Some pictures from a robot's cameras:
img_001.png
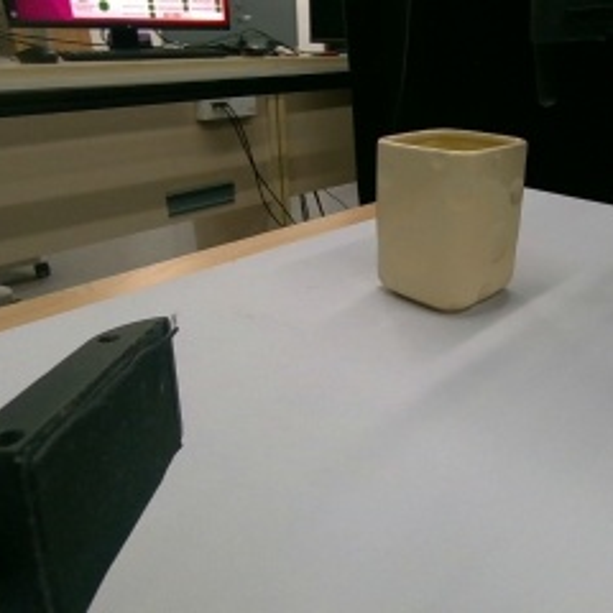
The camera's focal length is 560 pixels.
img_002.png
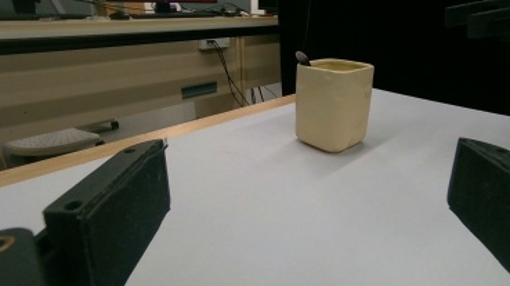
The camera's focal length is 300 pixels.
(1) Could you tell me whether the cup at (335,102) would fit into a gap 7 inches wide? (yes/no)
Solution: yes
